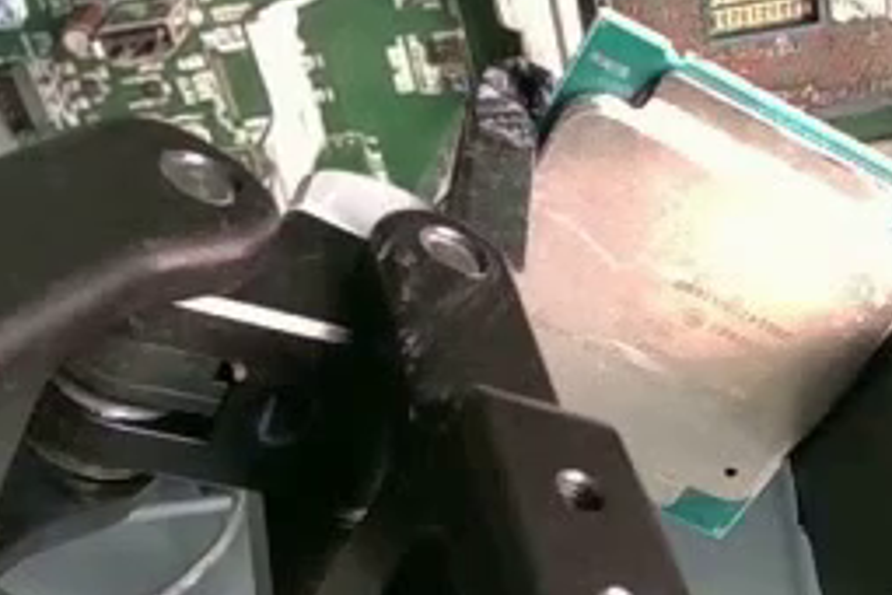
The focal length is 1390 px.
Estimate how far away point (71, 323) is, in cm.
9.0
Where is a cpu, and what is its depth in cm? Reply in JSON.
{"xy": [711, 260], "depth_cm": 14.4}
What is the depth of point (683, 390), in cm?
15.0
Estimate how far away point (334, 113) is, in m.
0.261
